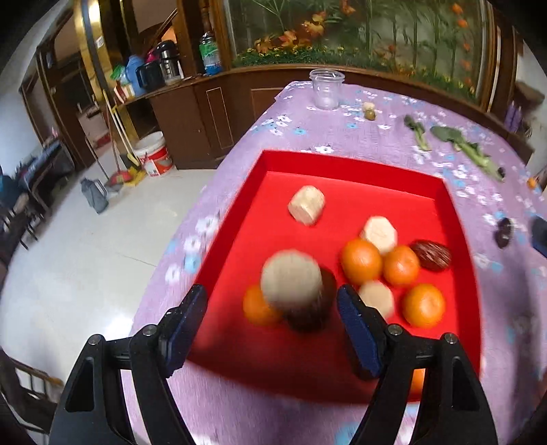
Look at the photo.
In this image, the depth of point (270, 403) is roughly 11.2 cm.
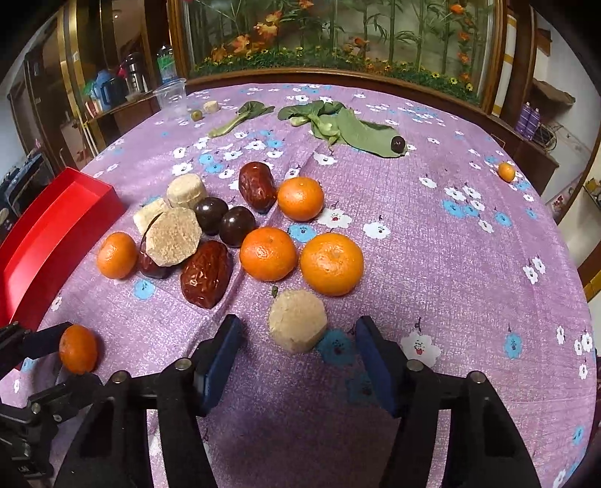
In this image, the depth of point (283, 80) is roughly 94.5 cm.
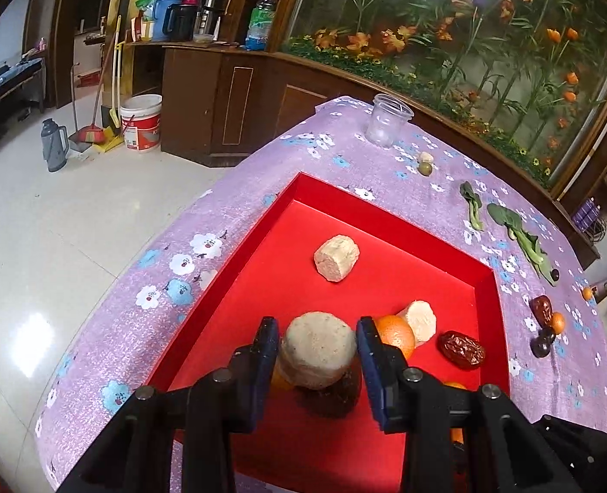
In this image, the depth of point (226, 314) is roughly 16.7 cm.
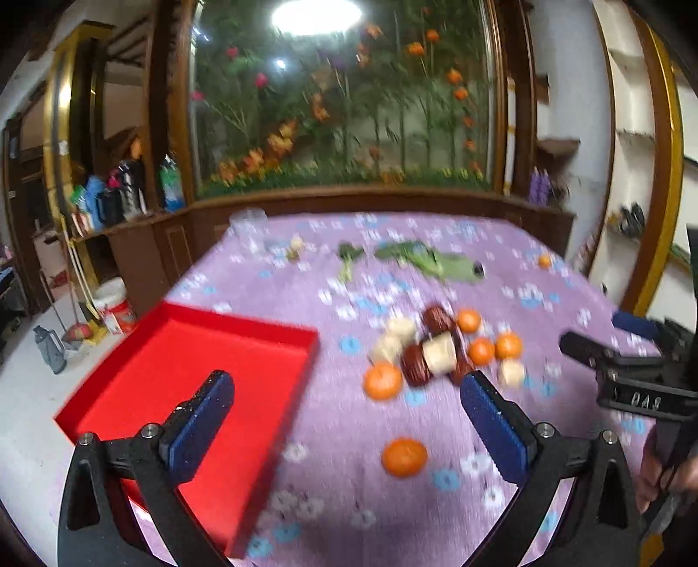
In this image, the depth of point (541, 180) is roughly 117.2 cm.
